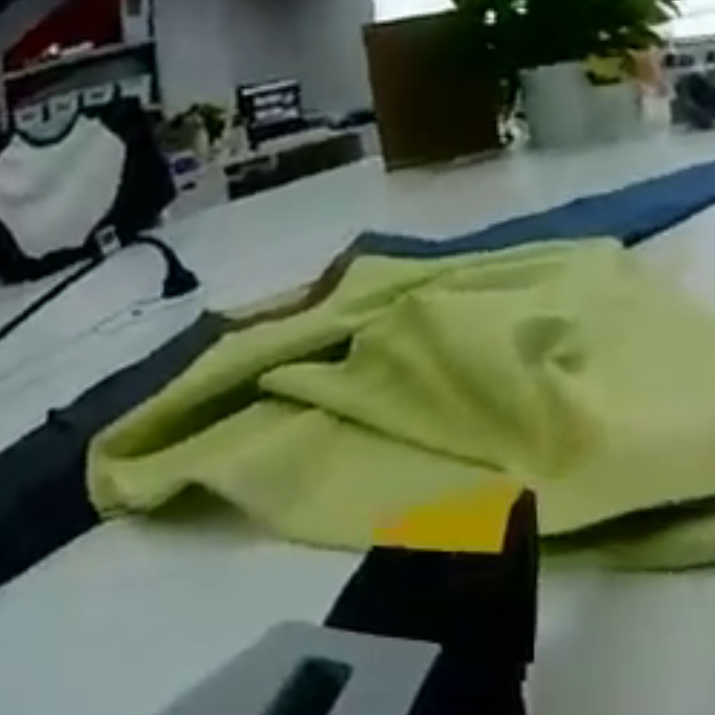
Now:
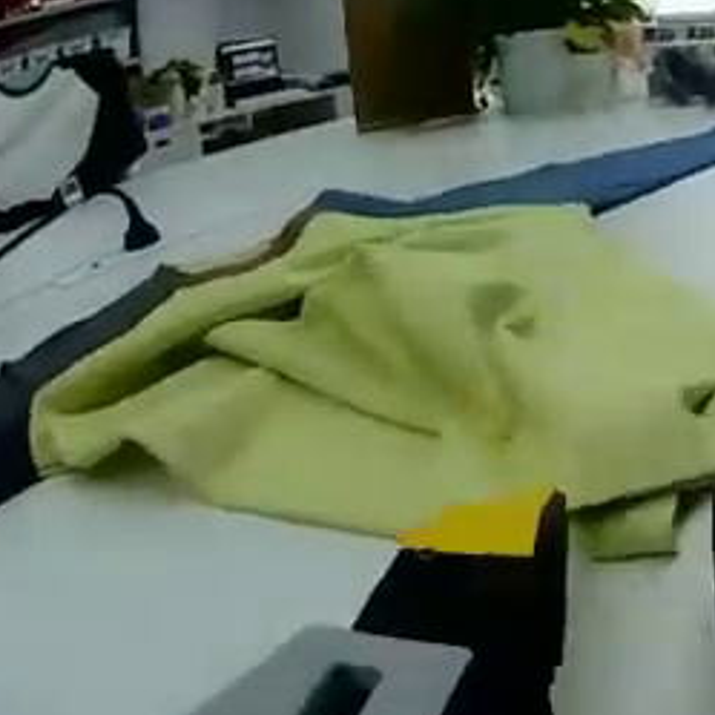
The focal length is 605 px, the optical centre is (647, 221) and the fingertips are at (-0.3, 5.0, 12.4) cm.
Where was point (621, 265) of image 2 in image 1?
[660, 294]
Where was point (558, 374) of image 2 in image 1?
[607, 403]
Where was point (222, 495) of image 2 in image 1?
[301, 532]
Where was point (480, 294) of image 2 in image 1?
[526, 330]
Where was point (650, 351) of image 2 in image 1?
[692, 377]
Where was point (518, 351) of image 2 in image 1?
[568, 384]
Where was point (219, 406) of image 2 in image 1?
[280, 447]
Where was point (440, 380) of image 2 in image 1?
[495, 415]
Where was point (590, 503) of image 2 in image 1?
[618, 513]
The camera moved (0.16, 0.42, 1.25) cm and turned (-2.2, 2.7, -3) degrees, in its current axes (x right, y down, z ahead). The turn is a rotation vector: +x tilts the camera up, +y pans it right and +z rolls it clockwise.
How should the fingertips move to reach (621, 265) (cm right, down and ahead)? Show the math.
Same point in image 1: (660, 294)
Lens distortion: small
With the camera's turn undone = (660, 294) rotated by (2.2, -2.7, 3) degrees = (628, 270)
Disparity in x = 628 − 621 = 7 px, too small to triangulate
Depth by eye ≈ 29.3 cm
Right of the camera = (x − centre x) × depth / focal length = (621 − 647) × 29.3 / 605 = -1.3 cm
Down from the camera = (y − centre y) × depth / focal length = (265 − 221) × 29.3 / 605 = 2.1 cm
Offset = (right, down, depth) − fingertips = (-1.3, 2.1, 29.3) − (-0.3, 5.0, 12.4) = (-1.0, -2.9, 16.9) cm
Is that point where the fingertips would close? no
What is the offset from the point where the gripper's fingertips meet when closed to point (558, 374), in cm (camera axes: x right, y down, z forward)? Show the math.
Same point in image 1: (607, 403)
Lens distortion: small
With the camera's turn undone = (607, 403) rotated by (2.2, -2.7, 3) degrees = (570, 376)
Disparity in x = 570 − 558 = 12 px
Pixels from centre = 570 − 647 = -77 px
Depth = (focal length × move right − pixels from centre × move ahead) / disparity = (605 × 0.16 − (-77) × 1.25) / 12 = (96.8 − (-96.25)) / 12 = 193.05 / 12 = 16.1 cm
Right of the camera = (x − centre x) × depth / focal length = (558 − 647) × 16.1 / 605 = -2.4 cm
Down from the camera = (y − centre y) × depth / focal length = (374 − 221) × 16.1 / 605 = 4.1 cm
Offset = (right, down, depth) − fingertips = (-2.4, 4.1, 16.1) − (-0.3, 5.0, 12.4) = (-2.1, -0.9, 3.7) cm
Is that point where the fingertips would close? no
